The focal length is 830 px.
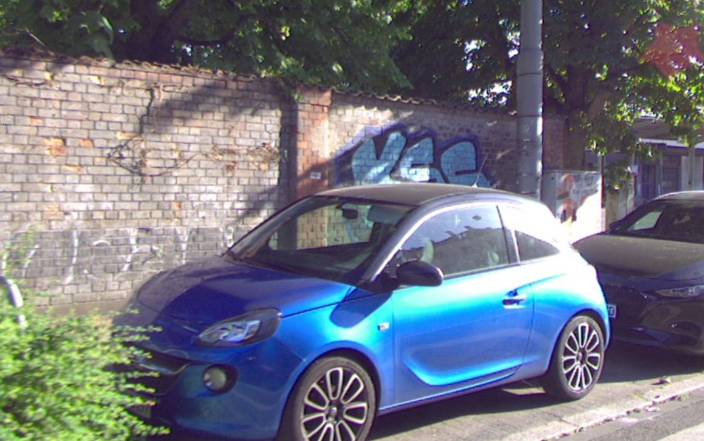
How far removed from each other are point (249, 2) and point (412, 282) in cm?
598

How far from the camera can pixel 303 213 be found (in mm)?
5572

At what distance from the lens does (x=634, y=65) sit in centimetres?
1418

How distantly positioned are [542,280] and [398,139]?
14.9 feet

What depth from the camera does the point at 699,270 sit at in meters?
7.10

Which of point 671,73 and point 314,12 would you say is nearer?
point 314,12

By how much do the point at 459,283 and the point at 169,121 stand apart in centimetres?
384

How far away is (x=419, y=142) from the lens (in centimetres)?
1024

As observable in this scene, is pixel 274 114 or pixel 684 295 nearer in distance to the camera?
pixel 684 295

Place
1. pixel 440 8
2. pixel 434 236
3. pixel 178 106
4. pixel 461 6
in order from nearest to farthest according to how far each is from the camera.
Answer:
1. pixel 434 236
2. pixel 178 106
3. pixel 461 6
4. pixel 440 8

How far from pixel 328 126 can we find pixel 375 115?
81 centimetres

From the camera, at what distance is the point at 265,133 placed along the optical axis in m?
8.62

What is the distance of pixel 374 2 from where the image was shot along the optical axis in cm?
996

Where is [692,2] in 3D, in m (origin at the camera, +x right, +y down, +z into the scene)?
(4.84, -2.99, 11.84)

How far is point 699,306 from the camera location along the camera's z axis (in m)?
7.09

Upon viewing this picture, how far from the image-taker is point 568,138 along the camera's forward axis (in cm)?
1504

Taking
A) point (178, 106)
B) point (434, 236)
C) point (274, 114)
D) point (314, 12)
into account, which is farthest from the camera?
point (314, 12)

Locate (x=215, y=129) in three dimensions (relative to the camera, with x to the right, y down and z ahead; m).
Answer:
(-1.37, -0.89, 8.23)

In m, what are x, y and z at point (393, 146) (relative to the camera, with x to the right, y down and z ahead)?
(0.49, -0.86, 9.92)

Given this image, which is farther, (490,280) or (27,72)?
(27,72)

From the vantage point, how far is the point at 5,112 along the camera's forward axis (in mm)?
6792

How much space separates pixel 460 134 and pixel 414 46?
241 inches

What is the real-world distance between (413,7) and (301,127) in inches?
278
